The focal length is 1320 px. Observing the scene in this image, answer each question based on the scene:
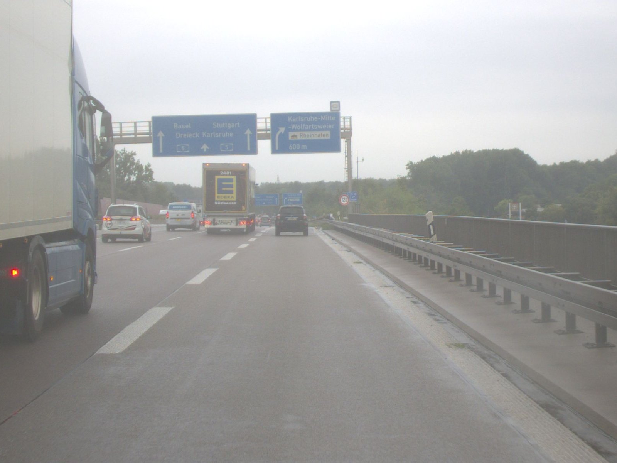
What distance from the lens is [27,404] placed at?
31.0 feet

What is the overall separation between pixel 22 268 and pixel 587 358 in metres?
5.55

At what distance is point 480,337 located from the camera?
14.1 meters

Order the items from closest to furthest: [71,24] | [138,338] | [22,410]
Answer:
[22,410] < [138,338] < [71,24]

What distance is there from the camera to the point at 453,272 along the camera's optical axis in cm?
2418

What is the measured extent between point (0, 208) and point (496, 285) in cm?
1004

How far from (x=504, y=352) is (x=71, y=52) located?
21.2ft

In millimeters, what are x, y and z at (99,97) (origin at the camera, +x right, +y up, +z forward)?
(-2831, 1799, 17899)

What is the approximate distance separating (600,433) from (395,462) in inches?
59.7

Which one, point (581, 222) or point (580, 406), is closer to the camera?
point (580, 406)

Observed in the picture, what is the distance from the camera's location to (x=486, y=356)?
12.4 metres

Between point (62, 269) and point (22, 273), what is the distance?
6.79ft

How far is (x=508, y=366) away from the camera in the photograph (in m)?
11.6

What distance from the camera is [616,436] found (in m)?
8.19

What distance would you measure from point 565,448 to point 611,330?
485 centimetres

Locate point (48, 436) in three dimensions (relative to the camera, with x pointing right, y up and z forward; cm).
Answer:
(-162, -127, 826)

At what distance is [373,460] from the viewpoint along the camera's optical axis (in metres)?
7.39

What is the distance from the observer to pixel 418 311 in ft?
57.1

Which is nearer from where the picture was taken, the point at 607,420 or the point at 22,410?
the point at 607,420

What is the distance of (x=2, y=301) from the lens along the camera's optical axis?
12494 millimetres

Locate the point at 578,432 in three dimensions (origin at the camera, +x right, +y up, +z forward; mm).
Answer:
(1701, -1255, 8331)

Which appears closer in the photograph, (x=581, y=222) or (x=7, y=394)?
(x=7, y=394)

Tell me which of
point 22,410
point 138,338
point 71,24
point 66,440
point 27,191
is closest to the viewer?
point 66,440
